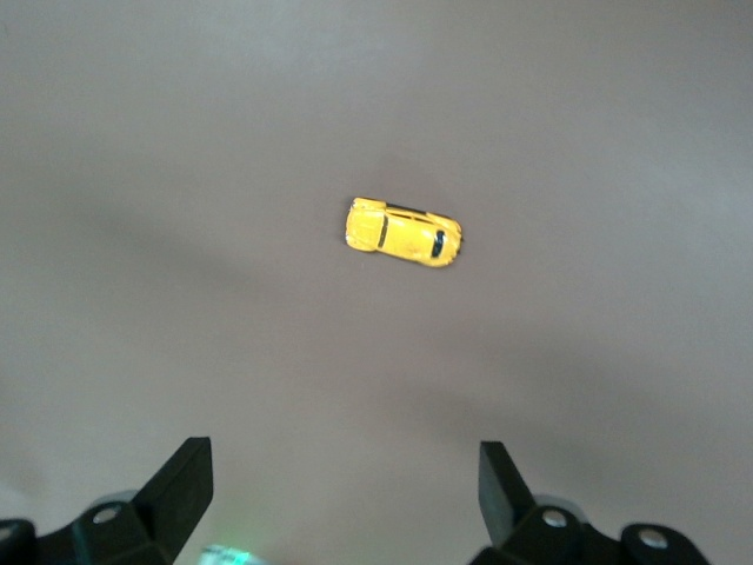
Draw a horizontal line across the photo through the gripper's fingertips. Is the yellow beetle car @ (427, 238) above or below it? above
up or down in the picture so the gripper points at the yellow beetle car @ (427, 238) up
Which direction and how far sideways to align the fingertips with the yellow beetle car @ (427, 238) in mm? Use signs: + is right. 55
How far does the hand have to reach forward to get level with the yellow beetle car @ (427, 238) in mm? 246
